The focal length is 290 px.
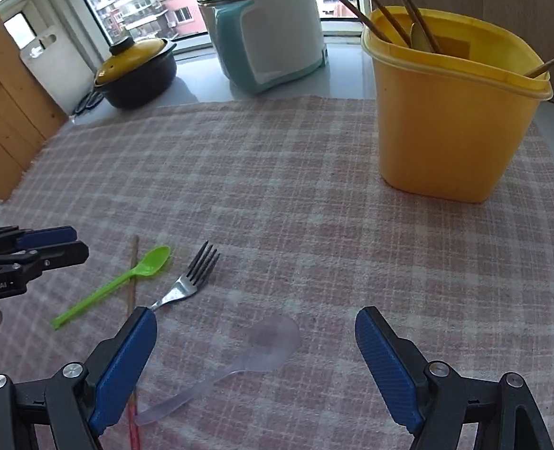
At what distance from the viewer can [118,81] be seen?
39.5cm

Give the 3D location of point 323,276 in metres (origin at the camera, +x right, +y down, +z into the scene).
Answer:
(0.037, 0.040, 0.227)

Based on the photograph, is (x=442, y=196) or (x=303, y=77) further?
(x=303, y=77)

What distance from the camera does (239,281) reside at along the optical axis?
0.238m

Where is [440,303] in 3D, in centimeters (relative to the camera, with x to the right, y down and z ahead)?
(12.7, 5.9, 19.4)

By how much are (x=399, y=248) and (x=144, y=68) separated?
45.7cm

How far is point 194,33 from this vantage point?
0.552 m

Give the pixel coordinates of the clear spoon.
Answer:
(258,352)

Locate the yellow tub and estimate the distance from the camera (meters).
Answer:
(452,115), 0.159 meters

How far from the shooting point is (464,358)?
6.54 inches

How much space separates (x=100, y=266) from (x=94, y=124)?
35.4cm

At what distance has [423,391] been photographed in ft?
0.214

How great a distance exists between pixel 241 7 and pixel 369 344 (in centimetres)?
35.4

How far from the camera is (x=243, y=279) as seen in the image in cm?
23.8

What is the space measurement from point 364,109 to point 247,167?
161 mm

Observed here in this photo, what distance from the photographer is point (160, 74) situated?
437mm

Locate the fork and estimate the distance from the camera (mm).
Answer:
(191, 281), 245 mm

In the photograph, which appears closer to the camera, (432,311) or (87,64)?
(432,311)

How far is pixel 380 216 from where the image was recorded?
245 millimetres

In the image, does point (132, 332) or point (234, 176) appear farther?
point (234, 176)
